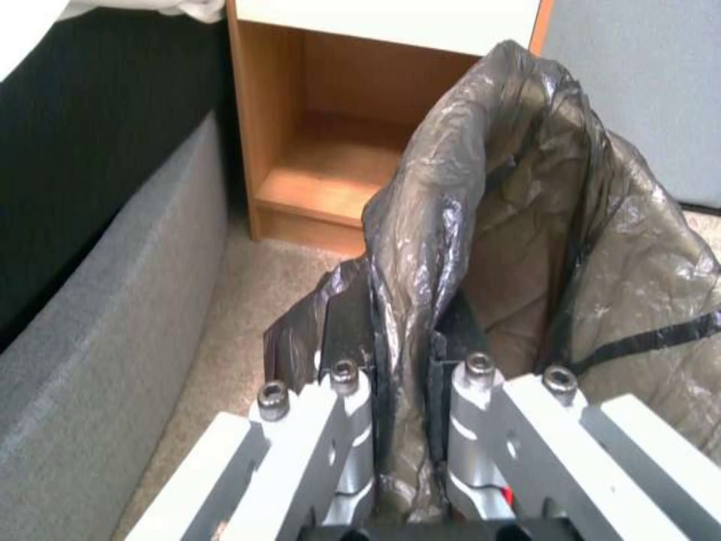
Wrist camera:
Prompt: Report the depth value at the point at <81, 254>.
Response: Roughly 29.1 cm from the viewpoint.

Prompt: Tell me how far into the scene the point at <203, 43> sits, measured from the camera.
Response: Maybe 42.3 cm.

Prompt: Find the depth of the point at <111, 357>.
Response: 30.2 cm.

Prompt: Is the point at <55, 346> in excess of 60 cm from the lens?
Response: nope

